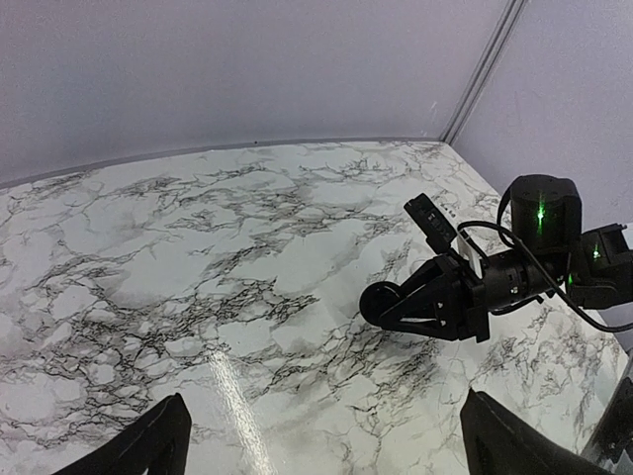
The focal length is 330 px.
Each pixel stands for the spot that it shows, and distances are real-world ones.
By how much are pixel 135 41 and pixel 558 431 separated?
811mm

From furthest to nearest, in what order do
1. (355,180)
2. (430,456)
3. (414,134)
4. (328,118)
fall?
(414,134), (328,118), (355,180), (430,456)

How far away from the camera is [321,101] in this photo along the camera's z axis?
1.996 ft

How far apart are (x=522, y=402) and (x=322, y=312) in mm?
299

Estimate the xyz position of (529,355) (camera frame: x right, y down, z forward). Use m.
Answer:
(0.308, 0.166, 0.413)

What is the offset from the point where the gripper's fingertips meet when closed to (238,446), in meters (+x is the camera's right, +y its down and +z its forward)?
(-0.078, 0.132, 0.168)

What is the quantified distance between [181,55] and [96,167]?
0.221 meters

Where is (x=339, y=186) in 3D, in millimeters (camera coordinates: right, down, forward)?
(29, -98, 558)

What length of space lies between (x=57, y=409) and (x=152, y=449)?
0.280 meters

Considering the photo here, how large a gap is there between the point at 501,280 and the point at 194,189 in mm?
418

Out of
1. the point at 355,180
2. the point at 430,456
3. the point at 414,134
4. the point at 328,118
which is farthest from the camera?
the point at 414,134

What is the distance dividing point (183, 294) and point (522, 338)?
47.6 cm

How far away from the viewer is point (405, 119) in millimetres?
744

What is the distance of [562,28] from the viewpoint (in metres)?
0.503

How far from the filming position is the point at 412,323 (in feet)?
1.063

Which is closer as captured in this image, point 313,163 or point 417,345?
point 417,345

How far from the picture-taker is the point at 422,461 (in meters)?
0.287

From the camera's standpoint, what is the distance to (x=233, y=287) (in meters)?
0.375

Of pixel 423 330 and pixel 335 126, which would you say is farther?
pixel 335 126

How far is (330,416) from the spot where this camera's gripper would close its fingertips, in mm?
242

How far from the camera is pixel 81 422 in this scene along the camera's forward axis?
0.226m

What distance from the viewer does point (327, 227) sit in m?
0.484

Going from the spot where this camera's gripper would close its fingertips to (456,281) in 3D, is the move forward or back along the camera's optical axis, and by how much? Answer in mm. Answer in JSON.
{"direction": "forward", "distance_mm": 200}

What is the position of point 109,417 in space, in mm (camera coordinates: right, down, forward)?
(-200, 161, 240)

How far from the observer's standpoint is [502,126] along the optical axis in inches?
28.28

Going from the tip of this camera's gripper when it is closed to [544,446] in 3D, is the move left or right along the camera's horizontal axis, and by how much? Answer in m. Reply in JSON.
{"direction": "right", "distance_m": 0.050}

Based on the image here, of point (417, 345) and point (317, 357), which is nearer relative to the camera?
point (317, 357)
